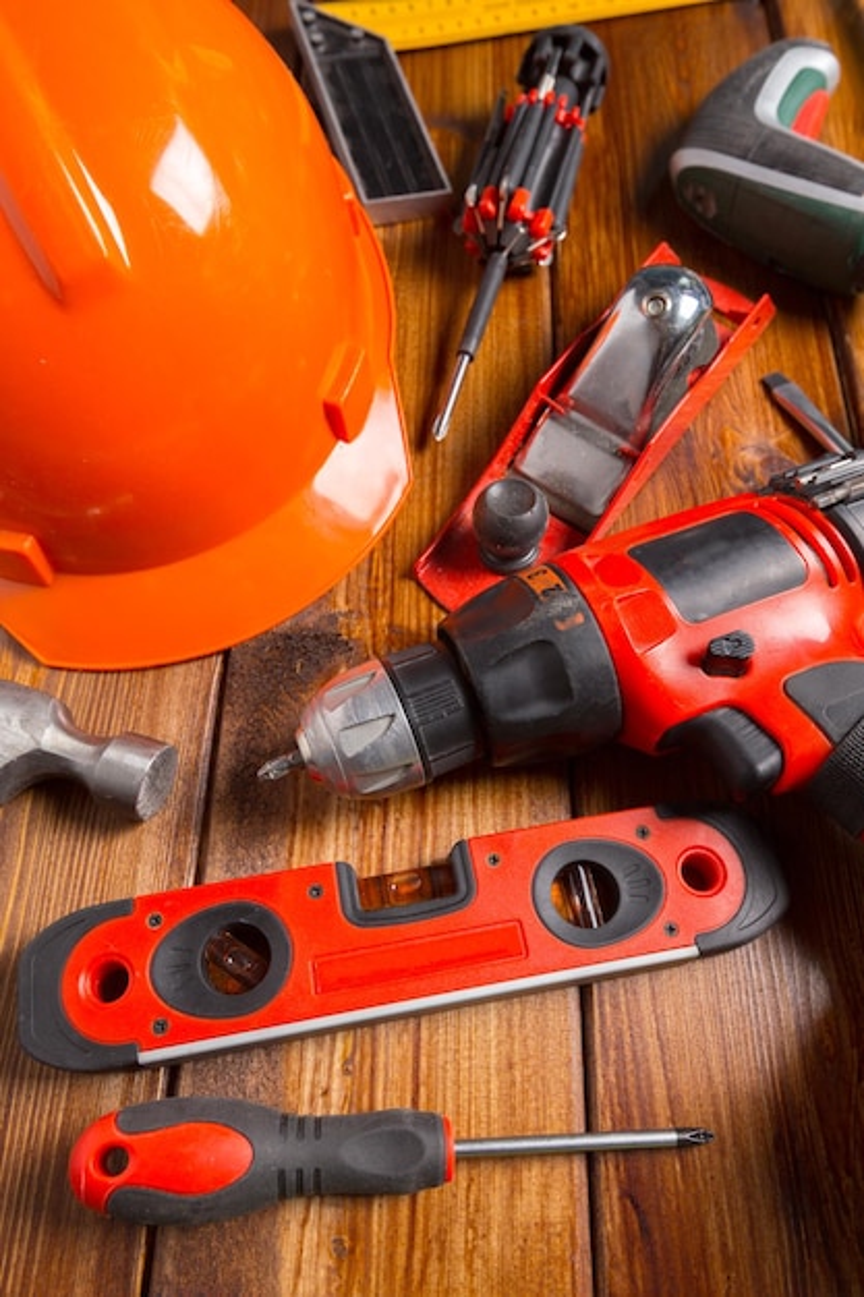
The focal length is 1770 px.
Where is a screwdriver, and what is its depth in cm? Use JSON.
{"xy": [286, 1159], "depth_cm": 49.4}
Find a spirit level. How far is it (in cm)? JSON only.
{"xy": [392, 939], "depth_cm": 52.7}
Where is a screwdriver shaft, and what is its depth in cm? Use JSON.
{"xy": [581, 1142], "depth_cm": 50.9}
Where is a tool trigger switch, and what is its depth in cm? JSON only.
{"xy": [732, 746], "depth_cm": 51.8}
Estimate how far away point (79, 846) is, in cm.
56.0
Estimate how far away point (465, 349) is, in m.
0.620
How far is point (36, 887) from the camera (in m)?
0.555
